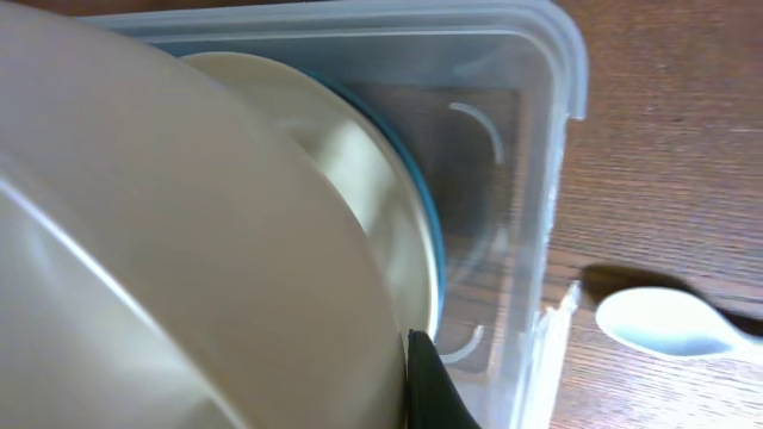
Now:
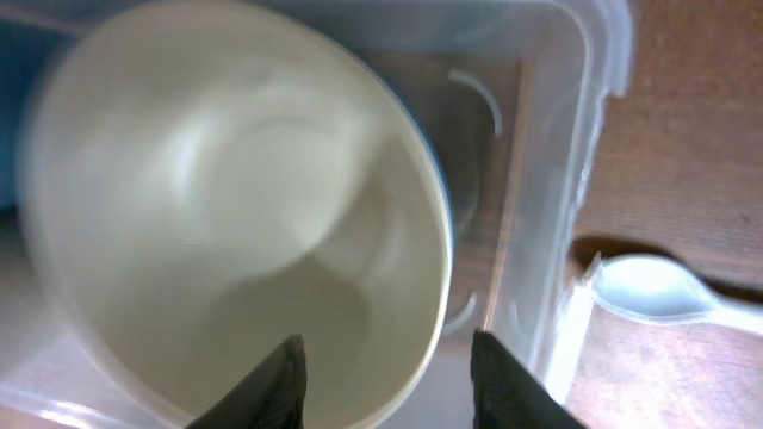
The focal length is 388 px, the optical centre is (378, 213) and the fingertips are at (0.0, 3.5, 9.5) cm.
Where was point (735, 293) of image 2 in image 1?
[758, 329]
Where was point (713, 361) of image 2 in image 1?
[743, 401]
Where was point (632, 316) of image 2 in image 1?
[650, 352]
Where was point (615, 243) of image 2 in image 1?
[627, 274]
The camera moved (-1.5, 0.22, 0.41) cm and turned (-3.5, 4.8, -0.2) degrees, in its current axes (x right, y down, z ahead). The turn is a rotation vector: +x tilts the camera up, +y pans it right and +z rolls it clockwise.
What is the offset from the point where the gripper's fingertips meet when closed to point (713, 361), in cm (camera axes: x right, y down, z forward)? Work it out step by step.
Same point in image 1: (743, 401)
Lens distortion: small
Without the rotation = (743, 401) rotated by (3.5, -4.8, 0.2) degrees = (677, 362)
Parallax in x = 677 − 713 = -36 px
Pixels from centre = 677 − 378 = 299 px
Depth = (focal length × move right − pixels from centre × move ahead) ÷ parallax = (388 × (-1.5) − 299 × 0.41) ÷ (-36) = (-582 − 122.59) ÷ (-36) = -704.59 ÷ (-36) = 19.6 cm
Right of the camera ≈ 17.2 cm
Down from the camera ≈ 7.6 cm
From the fingertips = (right, down, depth) − fingertips = (17.2, 7.6, 19.6) − (0.0, 3.5, 9.5) = (17.2, 4.1, 10.1) cm
Would closing now pinch that exact spot? no
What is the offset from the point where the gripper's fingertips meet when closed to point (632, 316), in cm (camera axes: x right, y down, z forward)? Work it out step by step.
Same point in image 1: (650, 352)
Lens distortion: small
Without the rotation = (650, 352) rotated by (3.5, -4.8, 0.2) degrees = (599, 320)
Parallax in x = 599 − 632 = -33 px
Pixels from centre = 599 − 378 = 221 px
Depth = (focal length × move right − pixels from centre × move ahead) ÷ parallax = (388 × (-1.5) − 221 × 0.41) ÷ (-33) = (-582 − 90.61) ÷ (-33) = -672.61 ÷ (-33) = 20.4 cm
Right of the camera ≈ 13.5 cm
Down from the camera ≈ 5.5 cm
From the fingertips = (right, down, depth) − fingertips = (13.5, 5.5, 20.4) − (0.0, 3.5, 9.5) = (13.5, 2.0, 10.9) cm
Would closing now pinch that exact spot? no
